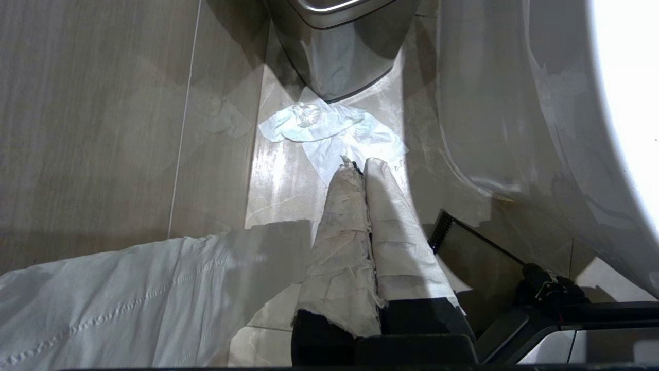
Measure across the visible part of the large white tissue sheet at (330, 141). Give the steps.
Physical span ≈ 13.5 cm
Opposite edges: (312, 165), (356, 108)
Span in the image = √((356 − 312)² + (165 − 108)²) = 72 px
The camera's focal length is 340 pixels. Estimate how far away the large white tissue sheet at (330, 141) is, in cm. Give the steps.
Distance from the camera = focal length × physical span / span in the image = 340 × 13.5 / 72 = 63.8 cm
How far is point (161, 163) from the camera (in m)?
0.33
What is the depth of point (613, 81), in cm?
20.7
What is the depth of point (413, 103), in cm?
65.3
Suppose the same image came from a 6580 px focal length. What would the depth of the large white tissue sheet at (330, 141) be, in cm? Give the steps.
Distance from the camera = focal length × physical span / span in the image = 6580 × 13.5 / 72 = 1233.8 cm
